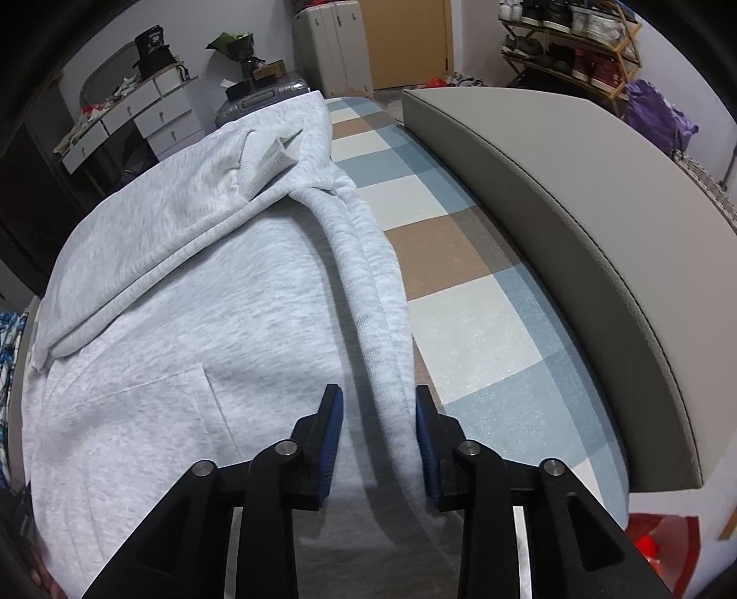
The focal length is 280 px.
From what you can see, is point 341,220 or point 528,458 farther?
point 341,220

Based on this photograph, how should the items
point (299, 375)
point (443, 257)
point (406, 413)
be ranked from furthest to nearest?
point (443, 257) > point (299, 375) > point (406, 413)

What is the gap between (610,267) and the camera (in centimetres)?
10.7

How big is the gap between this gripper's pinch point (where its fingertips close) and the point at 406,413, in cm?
2.7

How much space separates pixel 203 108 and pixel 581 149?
1801 mm

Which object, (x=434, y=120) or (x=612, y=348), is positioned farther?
(x=434, y=120)

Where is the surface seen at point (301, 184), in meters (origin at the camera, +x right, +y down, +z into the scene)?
(-0.056, -0.104, 0.196)

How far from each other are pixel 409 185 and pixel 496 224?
0.083 meters

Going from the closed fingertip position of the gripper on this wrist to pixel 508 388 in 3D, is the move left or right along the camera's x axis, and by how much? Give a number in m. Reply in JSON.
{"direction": "right", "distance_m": 0.070}

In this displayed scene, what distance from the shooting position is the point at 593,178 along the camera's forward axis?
0.466 feet

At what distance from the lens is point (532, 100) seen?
0.228 meters

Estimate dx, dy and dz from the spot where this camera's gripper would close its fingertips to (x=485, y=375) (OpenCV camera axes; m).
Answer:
(0.058, -0.007, 0.013)

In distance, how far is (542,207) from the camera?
140mm

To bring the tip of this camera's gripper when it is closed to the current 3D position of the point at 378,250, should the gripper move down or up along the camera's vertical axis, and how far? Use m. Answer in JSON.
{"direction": "up", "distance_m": 0.077}

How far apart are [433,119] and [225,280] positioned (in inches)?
9.17

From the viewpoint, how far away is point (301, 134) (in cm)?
23.1

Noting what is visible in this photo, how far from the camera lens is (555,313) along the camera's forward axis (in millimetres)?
154

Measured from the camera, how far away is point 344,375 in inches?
5.22

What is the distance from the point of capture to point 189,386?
0.134 metres

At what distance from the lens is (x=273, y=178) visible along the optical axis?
205 millimetres

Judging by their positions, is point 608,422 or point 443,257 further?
point 443,257

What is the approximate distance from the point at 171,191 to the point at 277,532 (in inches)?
11.94

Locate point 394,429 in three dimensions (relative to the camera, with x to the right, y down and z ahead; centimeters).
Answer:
(0.7, 4.1, 10.2)

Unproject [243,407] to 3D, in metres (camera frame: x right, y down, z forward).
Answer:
(-0.069, 0.045, 0.133)

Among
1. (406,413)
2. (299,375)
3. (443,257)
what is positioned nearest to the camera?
(406,413)

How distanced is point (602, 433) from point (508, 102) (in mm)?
320

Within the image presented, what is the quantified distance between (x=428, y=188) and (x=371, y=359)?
0.564ft
